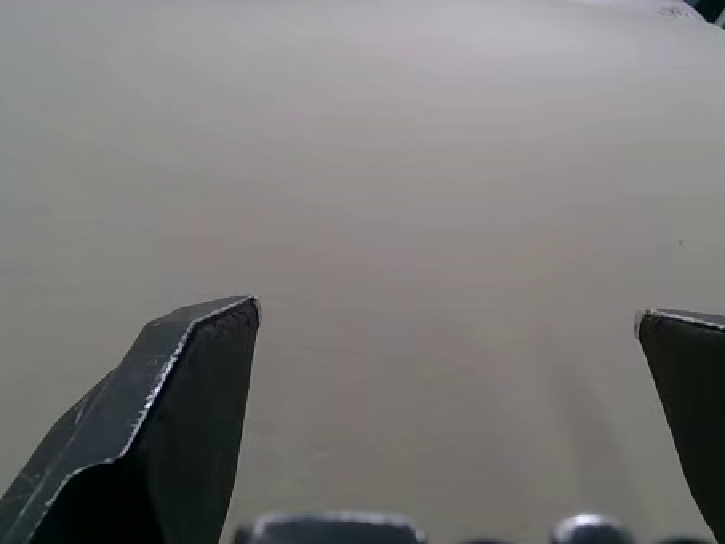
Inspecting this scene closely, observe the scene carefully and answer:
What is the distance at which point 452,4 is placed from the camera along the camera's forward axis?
0.345 m

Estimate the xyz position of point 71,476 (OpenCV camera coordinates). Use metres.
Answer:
(-0.026, 0.018, 0.058)

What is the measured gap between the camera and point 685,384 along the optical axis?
0.284 feet

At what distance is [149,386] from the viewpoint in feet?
0.219

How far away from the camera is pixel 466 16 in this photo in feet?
1.107

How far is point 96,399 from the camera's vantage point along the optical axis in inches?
2.67

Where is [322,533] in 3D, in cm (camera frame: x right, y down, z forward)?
(-0.3, 2.3, 5.5)

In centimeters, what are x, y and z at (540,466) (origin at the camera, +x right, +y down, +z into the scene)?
(3.8, 4.2, 13.2)

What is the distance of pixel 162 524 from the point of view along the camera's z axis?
6.3 centimetres

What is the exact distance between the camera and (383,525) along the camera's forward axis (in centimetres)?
5.7

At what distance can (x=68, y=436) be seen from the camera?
0.063m

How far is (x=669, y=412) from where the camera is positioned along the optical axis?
0.093m
